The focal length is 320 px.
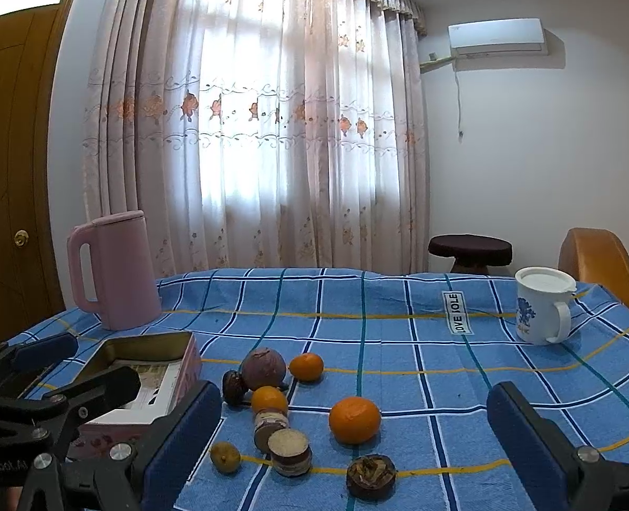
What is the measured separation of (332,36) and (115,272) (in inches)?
70.78

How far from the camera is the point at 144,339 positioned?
1.353 ft

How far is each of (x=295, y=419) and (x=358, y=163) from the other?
189.1cm

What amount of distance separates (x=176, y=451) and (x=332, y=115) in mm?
1869

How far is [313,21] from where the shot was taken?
5.020 ft

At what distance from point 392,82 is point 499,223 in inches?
54.37

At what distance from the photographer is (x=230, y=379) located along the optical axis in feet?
1.046

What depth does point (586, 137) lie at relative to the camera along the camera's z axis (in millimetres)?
1624

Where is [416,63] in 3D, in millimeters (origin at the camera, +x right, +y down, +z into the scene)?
(785, -1630, 2255)

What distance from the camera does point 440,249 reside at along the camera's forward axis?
209.0 centimetres

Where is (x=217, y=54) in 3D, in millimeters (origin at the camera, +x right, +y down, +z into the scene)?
(-467, -927, 1225)

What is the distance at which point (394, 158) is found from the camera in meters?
2.232

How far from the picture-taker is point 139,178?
43.00 inches

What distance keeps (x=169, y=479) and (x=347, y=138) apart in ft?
6.513

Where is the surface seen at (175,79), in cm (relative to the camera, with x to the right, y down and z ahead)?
(-60.1, -75.1, 112.3)

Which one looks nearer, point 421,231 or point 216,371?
point 216,371

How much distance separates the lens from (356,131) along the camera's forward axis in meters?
1.931

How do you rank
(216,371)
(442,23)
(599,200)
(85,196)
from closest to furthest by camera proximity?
(216,371) → (85,196) → (599,200) → (442,23)

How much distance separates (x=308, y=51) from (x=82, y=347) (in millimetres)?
1699

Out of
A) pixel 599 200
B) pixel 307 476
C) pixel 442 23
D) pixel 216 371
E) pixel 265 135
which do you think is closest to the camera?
pixel 307 476

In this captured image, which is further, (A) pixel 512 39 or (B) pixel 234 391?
(A) pixel 512 39

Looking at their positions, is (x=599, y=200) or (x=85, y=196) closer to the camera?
(x=85, y=196)

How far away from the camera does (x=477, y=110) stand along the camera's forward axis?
2.211 metres
